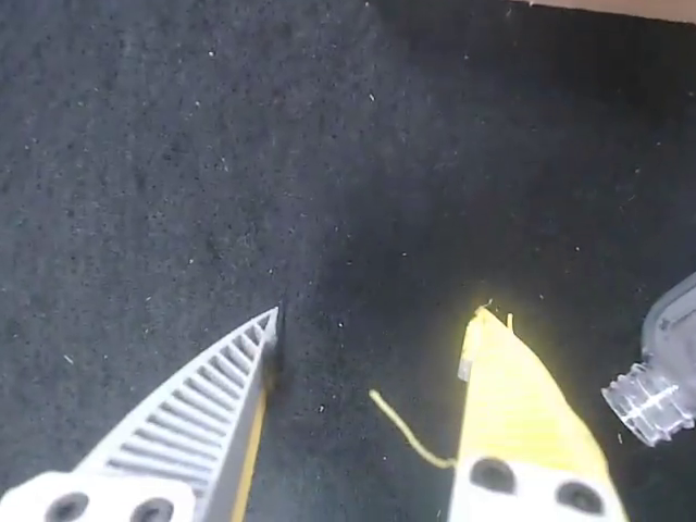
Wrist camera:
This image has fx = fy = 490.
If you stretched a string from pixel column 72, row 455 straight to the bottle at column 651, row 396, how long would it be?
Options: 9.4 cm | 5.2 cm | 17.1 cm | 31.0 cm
17.1 cm
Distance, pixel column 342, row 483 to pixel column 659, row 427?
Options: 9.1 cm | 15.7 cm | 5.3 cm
9.1 cm
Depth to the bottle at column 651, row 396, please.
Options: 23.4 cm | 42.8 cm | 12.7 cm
12.7 cm
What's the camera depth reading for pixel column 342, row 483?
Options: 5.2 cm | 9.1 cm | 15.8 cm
15.8 cm
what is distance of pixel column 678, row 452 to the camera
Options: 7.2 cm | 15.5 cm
15.5 cm
